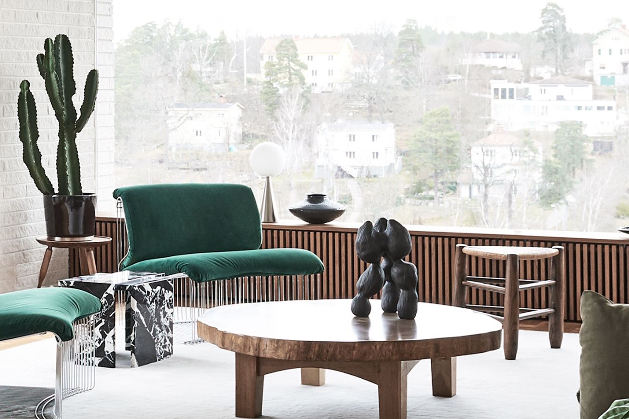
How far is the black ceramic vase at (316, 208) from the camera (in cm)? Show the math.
Edges: (289, 210), (344, 210)
Real span: about 33.4 cm
Span in pixels = 344 - 289 = 55 px
Focal length: about 1310 px
Depth = focal length * real span / span in pixels = 1310 * 33.4 / 55 = 795.5 cm
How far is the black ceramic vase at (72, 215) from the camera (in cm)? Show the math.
Edges: (44, 214), (95, 214)
Real span: about 29.6 cm
Span in pixels = 95 - 44 = 51 px
Depth = focal length * real span / span in pixels = 1310 * 29.6 / 51 = 760.3 cm
